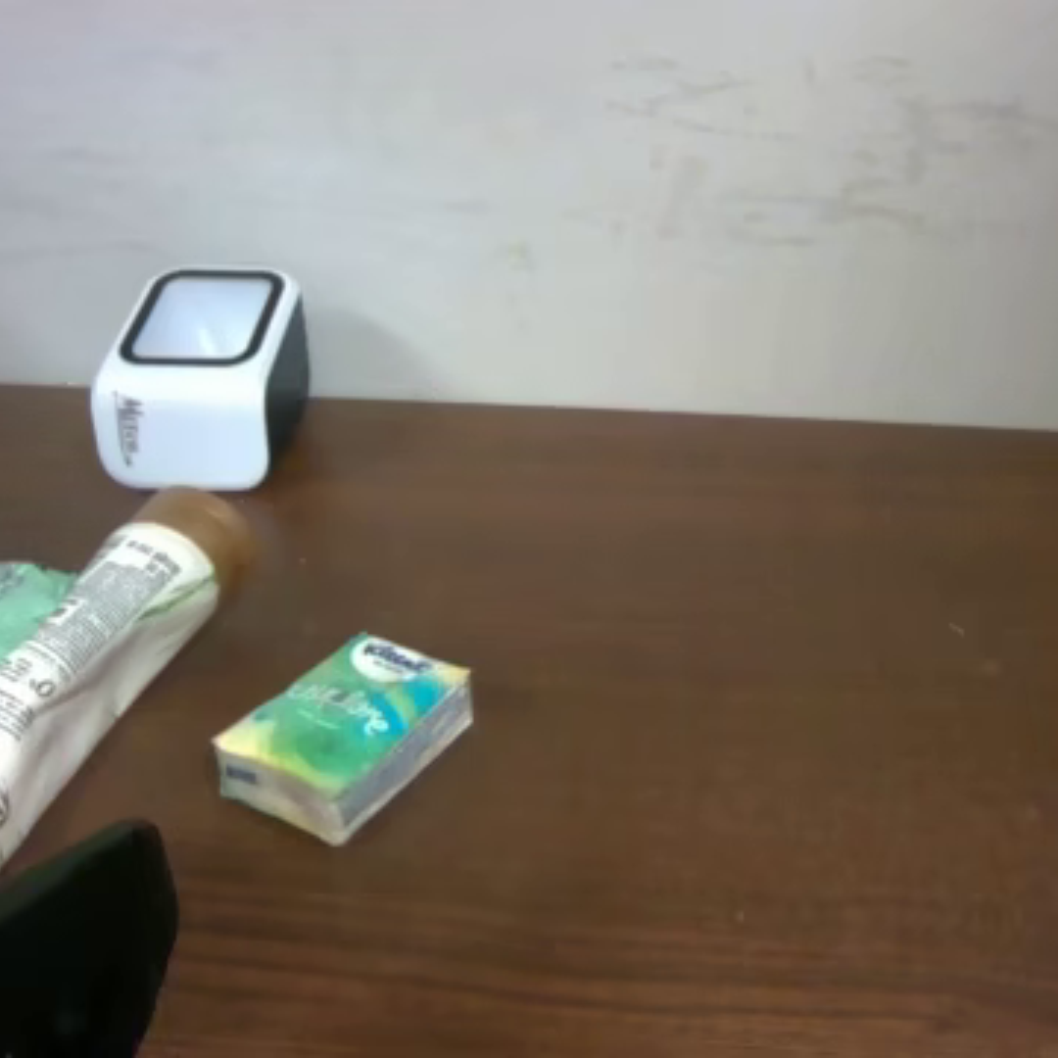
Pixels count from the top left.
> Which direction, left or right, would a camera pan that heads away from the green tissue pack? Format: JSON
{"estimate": "right"}
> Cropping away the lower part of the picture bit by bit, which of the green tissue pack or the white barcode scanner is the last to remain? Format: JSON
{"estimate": "the white barcode scanner"}
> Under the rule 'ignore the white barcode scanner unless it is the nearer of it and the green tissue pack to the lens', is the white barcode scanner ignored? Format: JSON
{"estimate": "yes"}
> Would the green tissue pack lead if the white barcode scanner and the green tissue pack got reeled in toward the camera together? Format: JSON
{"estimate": "yes"}
